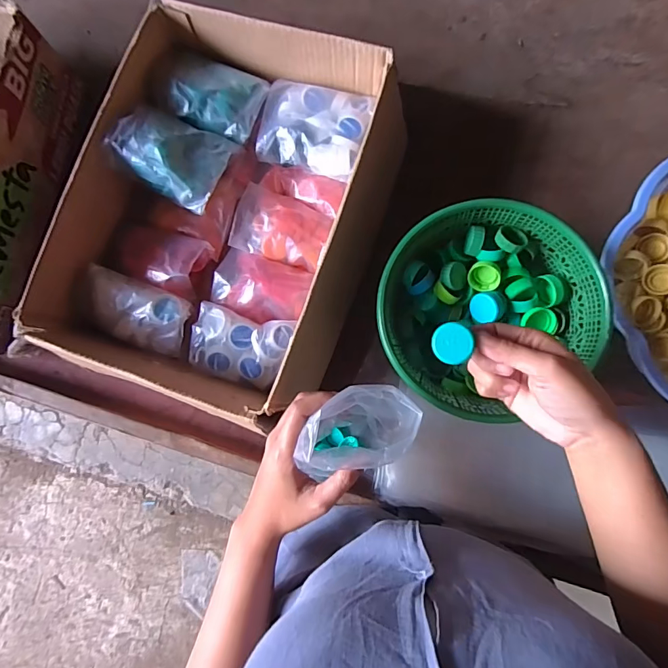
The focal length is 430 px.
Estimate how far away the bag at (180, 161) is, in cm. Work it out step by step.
Edge pixels: (118, 121), (218, 181)
Physical size ≈ 12.3 cm
Size in the image = sqrt((218 - 118)^2 + (181 - 121)^2) = 117 px
Distance = focal length * physical size / size in the image = 430 * 12.3 / 117 = 45.2 cm
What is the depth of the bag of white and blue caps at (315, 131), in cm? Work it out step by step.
Edge pixels: (261, 115), (362, 140)
Physical size ≈ 11.2 cm
Size in the image = sqrt((362 - 261)^2 + (140 - 115)^2) = 104 px
Distance = focal length * physical size / size in the image = 430 * 11.2 / 104 = 46.3 cm
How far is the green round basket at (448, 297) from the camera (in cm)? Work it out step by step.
Edge pixels: (375, 310), (612, 310)
Physical size ≈ 23.6 cm
Size in the image = 612 - 375 = 237 px
Distance = focal length * physical size / size in the image = 430 * 23.6 / 237 = 42.8 cm
